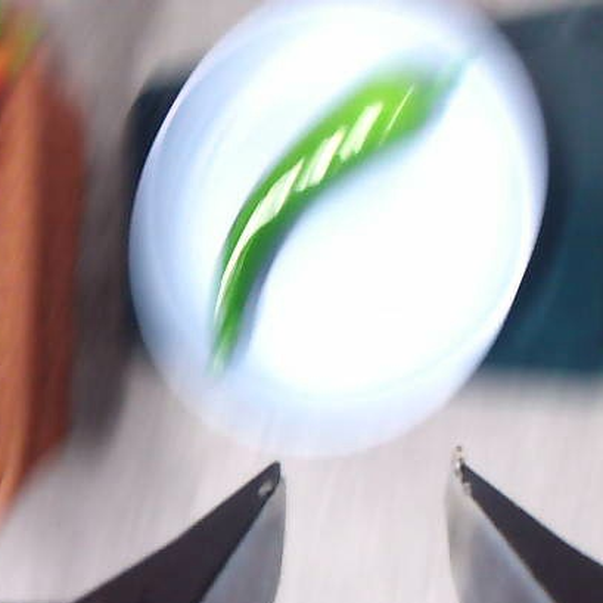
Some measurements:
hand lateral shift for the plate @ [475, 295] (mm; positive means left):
-44
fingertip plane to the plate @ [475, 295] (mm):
157
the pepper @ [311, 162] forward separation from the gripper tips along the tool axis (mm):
193
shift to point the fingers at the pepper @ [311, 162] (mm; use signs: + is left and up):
[24, 44]
